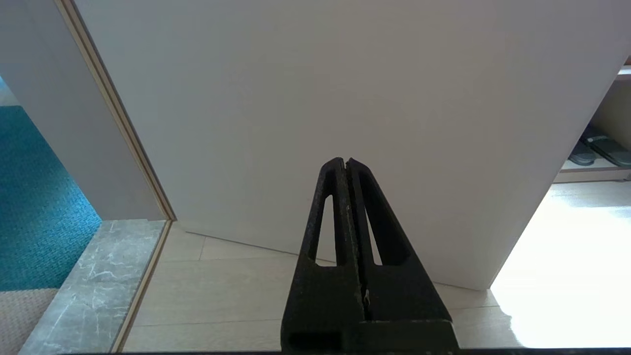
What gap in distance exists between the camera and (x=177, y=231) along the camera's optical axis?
3.463ft

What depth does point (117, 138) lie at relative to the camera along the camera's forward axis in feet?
2.788

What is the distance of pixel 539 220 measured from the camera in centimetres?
102.8

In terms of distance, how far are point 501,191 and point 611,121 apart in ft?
3.199

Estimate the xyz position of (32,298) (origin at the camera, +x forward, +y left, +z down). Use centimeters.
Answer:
(88.6, 79.6, 32.2)

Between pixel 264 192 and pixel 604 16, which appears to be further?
pixel 264 192

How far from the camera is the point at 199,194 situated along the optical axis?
904 millimetres

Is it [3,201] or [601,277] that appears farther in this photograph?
[3,201]

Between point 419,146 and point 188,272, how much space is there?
0.739 m

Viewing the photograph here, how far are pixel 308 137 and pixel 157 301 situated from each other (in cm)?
62.6

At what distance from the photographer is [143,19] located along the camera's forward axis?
603 millimetres

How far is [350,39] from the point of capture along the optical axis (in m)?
0.530

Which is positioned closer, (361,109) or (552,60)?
(552,60)

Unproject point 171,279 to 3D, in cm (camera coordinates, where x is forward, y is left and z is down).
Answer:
(92.3, 42.3, 27.9)

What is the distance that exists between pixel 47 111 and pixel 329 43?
770 mm

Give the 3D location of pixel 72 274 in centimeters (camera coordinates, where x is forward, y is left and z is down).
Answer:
(92.5, 71.5, 26.7)

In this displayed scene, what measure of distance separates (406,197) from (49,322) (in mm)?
959

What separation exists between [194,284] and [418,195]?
66.3cm

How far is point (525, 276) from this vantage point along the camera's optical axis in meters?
0.894

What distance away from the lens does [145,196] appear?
99.3cm

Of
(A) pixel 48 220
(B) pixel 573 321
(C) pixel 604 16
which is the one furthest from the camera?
(A) pixel 48 220

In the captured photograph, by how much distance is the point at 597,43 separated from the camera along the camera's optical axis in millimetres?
450

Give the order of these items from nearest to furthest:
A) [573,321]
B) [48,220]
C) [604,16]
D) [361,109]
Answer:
[604,16]
[361,109]
[573,321]
[48,220]
